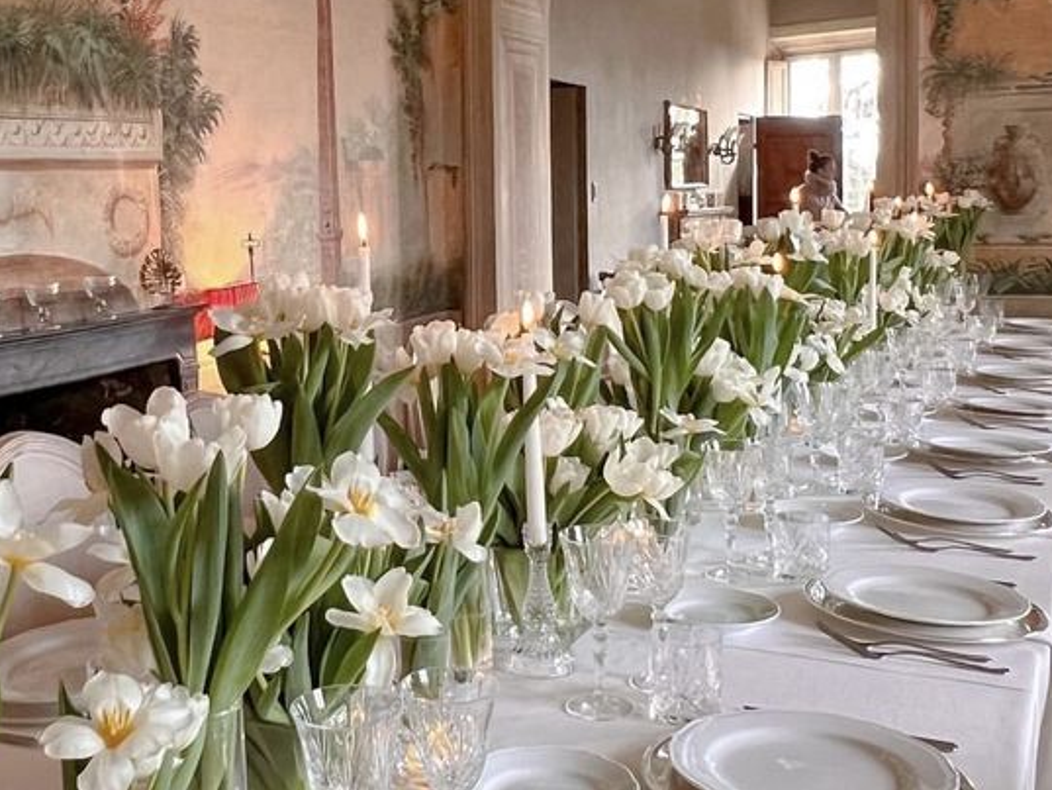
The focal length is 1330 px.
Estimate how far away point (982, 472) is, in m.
3.057
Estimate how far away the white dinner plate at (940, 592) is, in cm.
213.3
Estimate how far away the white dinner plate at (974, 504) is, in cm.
277.9
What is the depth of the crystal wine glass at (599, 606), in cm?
178.8
